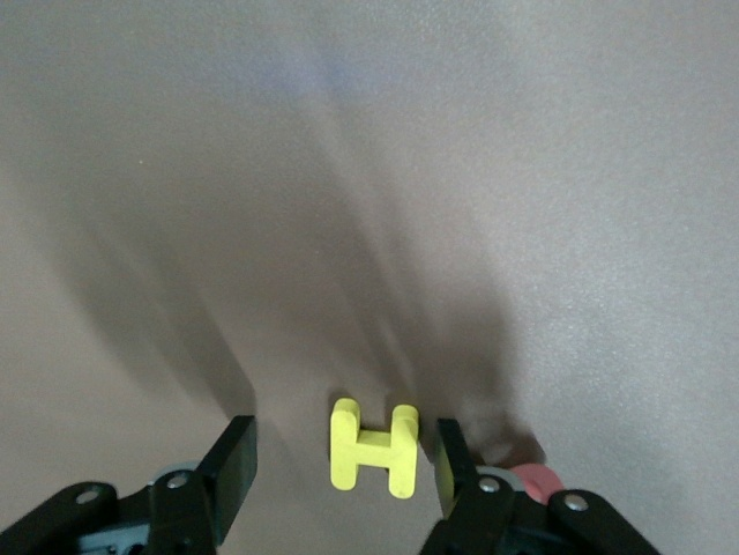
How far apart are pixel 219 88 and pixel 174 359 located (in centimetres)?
9.2

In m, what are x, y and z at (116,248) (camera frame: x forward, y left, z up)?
(0.150, 0.086, 0.012)

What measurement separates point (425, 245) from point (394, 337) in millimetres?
31

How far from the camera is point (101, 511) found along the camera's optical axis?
0.330 feet

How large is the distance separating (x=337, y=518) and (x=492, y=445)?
0.214 ft

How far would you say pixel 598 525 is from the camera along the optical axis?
0.317ft

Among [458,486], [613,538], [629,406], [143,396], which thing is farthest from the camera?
[143,396]

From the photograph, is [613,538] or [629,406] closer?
[613,538]

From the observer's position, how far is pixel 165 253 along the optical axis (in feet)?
0.484

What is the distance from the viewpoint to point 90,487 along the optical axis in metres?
0.106

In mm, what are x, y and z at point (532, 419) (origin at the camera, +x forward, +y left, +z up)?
(144, -52, -44)

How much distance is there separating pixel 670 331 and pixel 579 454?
0.049 m

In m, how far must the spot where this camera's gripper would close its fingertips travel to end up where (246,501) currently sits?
0.044

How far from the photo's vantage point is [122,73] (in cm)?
13.3

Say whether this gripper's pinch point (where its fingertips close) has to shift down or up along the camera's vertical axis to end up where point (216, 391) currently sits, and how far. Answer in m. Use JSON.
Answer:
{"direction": "up", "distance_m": 0.024}

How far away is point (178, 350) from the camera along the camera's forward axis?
15.7cm

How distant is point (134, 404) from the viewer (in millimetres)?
166

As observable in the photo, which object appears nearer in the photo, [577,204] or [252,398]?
[577,204]

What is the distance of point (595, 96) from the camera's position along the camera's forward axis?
0.117 m

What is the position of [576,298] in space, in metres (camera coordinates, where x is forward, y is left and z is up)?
(0.132, -0.060, -0.005)

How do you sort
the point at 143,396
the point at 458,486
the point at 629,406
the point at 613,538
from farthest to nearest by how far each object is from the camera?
the point at 143,396, the point at 629,406, the point at 458,486, the point at 613,538

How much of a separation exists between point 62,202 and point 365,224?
0.102 metres

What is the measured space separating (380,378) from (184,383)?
71 millimetres

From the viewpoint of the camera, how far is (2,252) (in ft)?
0.513

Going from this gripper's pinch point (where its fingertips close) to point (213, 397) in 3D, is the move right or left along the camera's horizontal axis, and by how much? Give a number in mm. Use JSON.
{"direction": "left", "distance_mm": 47}

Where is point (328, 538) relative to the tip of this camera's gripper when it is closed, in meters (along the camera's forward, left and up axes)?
(0.005, 0.007, -0.035)

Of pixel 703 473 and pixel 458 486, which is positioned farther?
pixel 703 473
